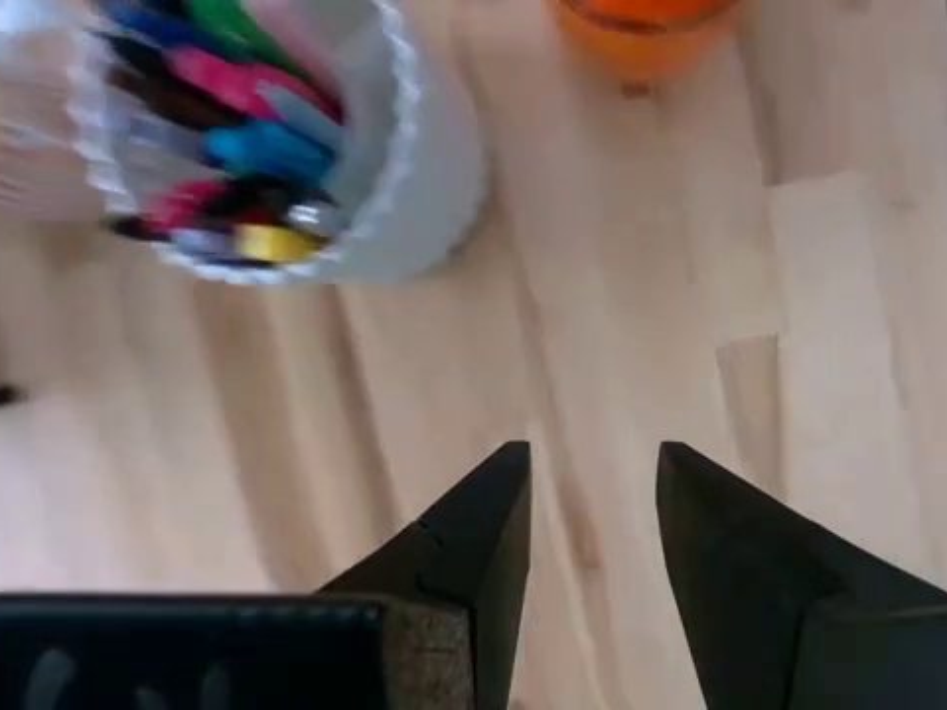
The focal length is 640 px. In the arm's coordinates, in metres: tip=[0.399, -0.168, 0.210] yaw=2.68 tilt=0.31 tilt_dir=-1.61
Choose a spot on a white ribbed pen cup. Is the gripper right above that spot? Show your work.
White ribbed pen cup: at (247, 139)
Going straight down, the gripper lands at: (623, 370)
Offset right in the picture ≈ -0.100 m
Offset up in the picture ≈ 0.076 m
Picture right, in the arm's axes = (cos(yaw), sin(yaw)) = (cos(2.68), sin(2.68)) = (-0.895, 0.445)
Picture up, in the arm's axes = (-sin(yaw), cos(yaw)) = (-0.445, -0.895)
Move = offset right · picture right + offset up · picture up = -0.100 · (-0.895, 0.445) + 0.076 · (-0.445, -0.895) = (0.056, -0.113) m
New position = tip + move = (0.399, -0.168) + (0.056, -0.113) = (0.455, -0.281) m
Length of the move = √(0.056² + (-0.113)²) = 0.126 m
Lined up (within 0.02 m)? 0.126 ≥ 0.02, so no
